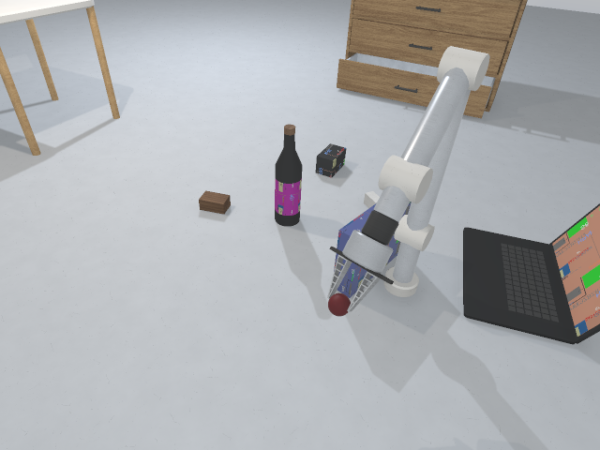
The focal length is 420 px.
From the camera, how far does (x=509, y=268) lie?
3.644ft

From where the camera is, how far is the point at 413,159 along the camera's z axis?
685 millimetres

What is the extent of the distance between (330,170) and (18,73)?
71.96 inches

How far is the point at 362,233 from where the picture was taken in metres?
0.689

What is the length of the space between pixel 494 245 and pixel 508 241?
2.05 inches

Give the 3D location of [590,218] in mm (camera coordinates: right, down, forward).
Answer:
(766, -16, 1095)

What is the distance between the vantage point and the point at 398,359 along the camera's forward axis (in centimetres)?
88.9

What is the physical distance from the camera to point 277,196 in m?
1.189

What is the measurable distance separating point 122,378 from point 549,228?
4.103 feet

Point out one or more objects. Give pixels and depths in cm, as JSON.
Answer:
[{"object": "ball", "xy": [338, 304], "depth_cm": 70.3}, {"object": "block", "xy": [215, 202], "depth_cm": 125.3}, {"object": "laptop", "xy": [535, 281], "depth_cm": 107.5}, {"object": "bottle", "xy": [288, 181], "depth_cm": 114.0}]

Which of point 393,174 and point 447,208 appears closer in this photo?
point 393,174

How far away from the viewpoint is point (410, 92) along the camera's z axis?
1.983m

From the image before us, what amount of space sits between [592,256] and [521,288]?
0.584 feet

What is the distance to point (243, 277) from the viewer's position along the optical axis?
1061 mm

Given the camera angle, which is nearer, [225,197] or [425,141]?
[425,141]

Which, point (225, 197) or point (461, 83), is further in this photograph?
point (225, 197)

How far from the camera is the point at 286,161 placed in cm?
111.6

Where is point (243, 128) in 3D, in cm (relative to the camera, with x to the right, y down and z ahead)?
(-23.9, -40.5, 175.0)
